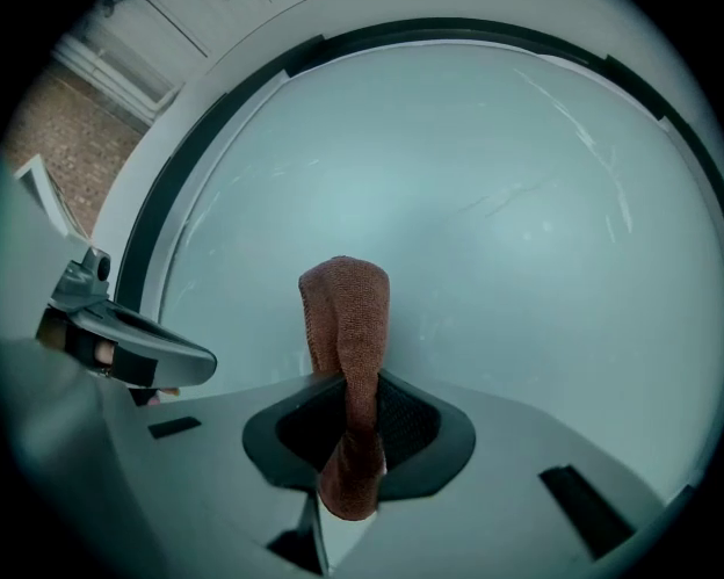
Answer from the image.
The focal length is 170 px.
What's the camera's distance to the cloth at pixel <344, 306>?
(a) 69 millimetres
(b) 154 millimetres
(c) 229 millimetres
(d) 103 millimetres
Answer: d
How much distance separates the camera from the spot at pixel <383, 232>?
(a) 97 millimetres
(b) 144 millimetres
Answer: b
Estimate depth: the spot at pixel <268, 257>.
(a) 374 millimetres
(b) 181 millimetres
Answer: b
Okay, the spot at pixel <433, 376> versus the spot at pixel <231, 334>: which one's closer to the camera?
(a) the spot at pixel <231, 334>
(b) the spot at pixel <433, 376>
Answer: b
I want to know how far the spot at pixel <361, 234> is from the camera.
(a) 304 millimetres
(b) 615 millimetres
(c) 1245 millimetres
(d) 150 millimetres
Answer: d
